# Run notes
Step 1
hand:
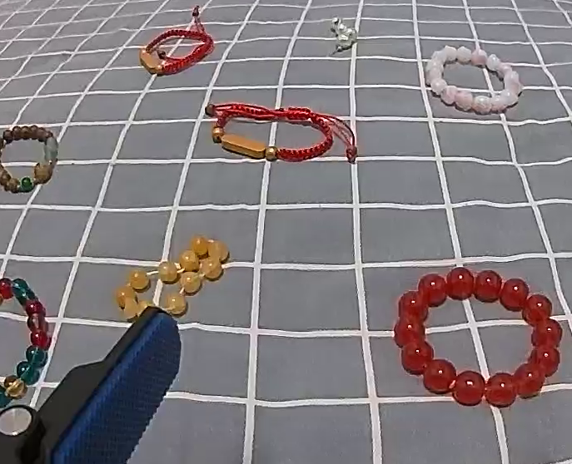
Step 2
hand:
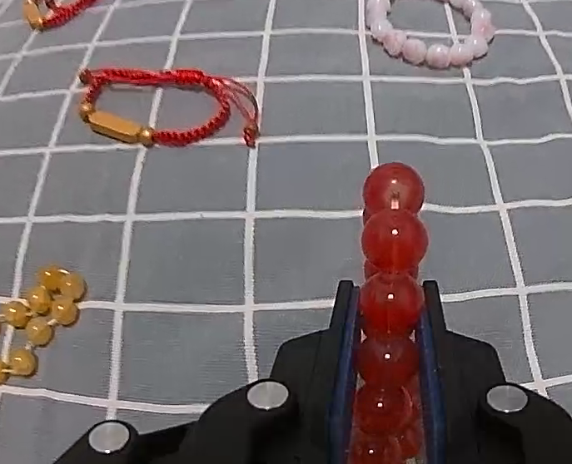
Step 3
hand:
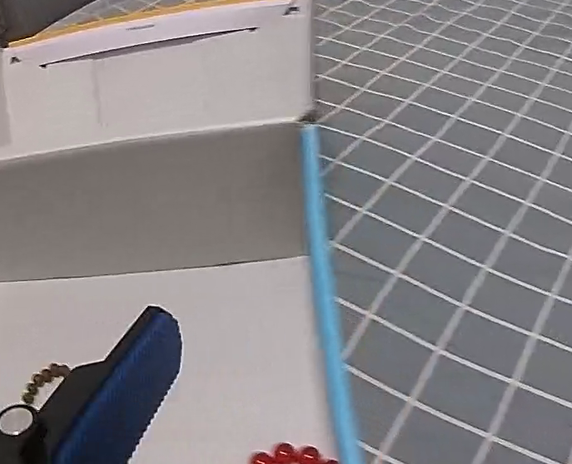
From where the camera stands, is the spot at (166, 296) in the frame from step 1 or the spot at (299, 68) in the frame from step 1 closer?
The spot at (166, 296) in the frame from step 1

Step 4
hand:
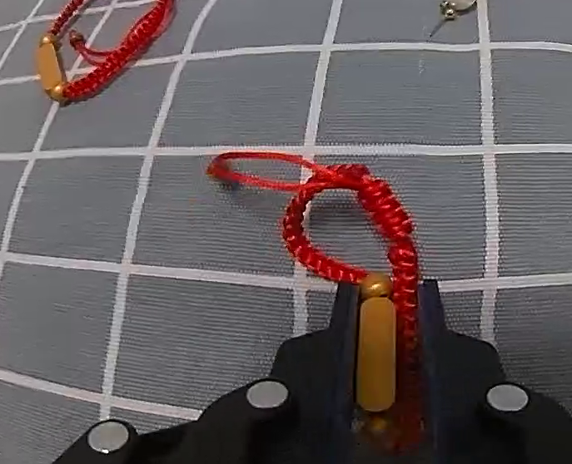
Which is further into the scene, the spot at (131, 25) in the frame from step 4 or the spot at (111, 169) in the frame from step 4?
The spot at (131, 25) in the frame from step 4

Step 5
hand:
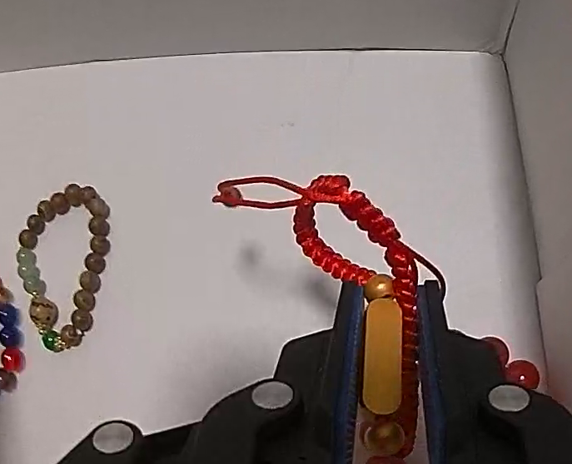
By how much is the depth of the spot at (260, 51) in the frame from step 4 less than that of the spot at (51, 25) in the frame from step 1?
30.1 cm

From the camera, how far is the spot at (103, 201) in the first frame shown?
28.4 cm

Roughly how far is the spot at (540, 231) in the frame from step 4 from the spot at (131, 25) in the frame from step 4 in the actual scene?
16.1 cm

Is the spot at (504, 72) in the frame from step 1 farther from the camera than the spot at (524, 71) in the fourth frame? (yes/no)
Yes

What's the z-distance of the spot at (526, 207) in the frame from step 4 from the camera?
12.0 cm

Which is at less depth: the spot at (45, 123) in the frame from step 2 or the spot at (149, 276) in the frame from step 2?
The spot at (149, 276) in the frame from step 2

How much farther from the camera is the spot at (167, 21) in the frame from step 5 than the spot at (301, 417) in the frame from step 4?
13.9 cm

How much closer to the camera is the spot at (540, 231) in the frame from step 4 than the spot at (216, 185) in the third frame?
18.0 cm

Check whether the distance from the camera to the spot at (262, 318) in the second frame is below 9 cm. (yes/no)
No

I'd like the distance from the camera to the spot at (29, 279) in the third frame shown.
37.3 cm

